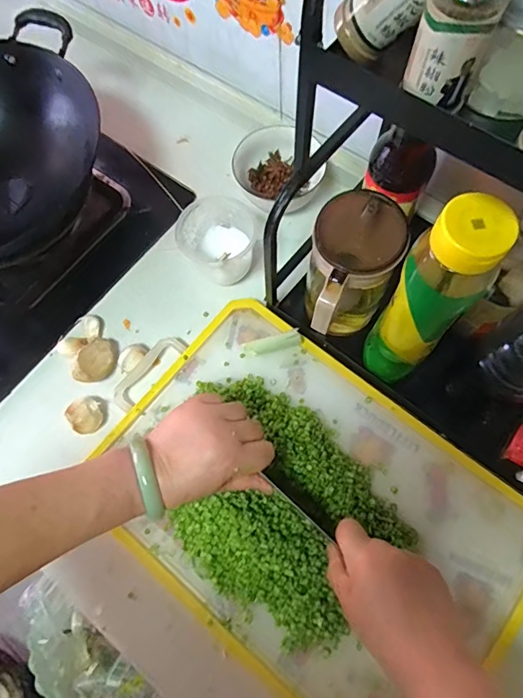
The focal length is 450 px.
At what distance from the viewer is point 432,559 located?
44.8 cm

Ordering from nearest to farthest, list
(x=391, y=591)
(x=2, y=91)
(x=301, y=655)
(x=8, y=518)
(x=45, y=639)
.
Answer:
(x=8, y=518) < (x=391, y=591) < (x=301, y=655) < (x=45, y=639) < (x=2, y=91)

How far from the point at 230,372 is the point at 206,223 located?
188mm

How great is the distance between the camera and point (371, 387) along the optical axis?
510mm

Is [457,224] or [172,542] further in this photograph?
[172,542]

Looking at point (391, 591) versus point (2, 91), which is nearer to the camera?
point (391, 591)

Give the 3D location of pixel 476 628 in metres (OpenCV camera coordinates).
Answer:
(0.204, 0.265, 0.423)

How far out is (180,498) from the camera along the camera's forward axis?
37.9 centimetres

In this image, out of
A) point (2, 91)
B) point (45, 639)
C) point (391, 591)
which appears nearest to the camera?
point (391, 591)

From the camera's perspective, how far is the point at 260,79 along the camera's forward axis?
56.7cm

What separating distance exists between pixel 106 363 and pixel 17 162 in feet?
0.999

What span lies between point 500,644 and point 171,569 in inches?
12.72

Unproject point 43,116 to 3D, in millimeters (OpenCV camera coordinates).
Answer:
(-274, -292, 561)

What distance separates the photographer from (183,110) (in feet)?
2.152

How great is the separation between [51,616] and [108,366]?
0.291m

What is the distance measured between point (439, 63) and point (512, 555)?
43.5 centimetres

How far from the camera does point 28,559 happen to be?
12.31 inches

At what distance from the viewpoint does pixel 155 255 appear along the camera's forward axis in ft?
1.943

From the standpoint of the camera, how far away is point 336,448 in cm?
47.4

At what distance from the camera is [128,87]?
71.4 centimetres

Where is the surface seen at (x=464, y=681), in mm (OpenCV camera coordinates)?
(134, 220, 295)

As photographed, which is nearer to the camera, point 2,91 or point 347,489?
point 347,489

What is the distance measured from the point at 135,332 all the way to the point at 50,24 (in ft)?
1.257
